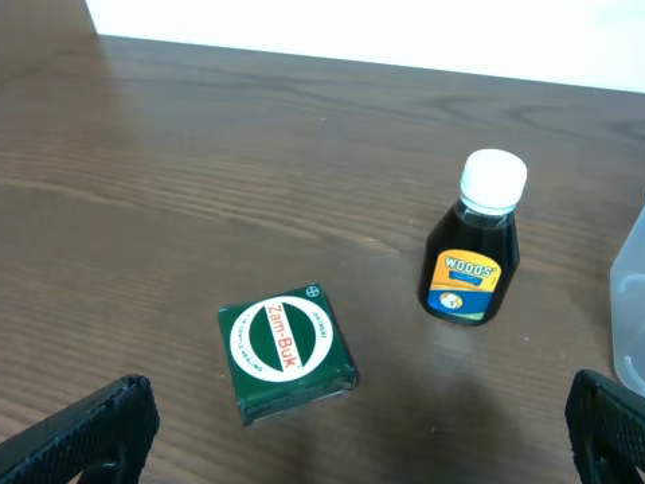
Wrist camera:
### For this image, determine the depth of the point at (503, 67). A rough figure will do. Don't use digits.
Five hundred forty-two millimetres.

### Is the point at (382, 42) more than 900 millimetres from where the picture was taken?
No.

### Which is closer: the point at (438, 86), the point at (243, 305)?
The point at (243, 305).

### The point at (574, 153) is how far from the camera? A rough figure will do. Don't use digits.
Four hundred sixteen millimetres.

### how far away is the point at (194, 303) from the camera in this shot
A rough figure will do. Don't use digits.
Two hundred ninety-seven millimetres.

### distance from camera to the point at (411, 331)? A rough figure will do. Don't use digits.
Two hundred seventy-four millimetres.

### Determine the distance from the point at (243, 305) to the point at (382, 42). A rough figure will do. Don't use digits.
Four hundred forty-six millimetres.

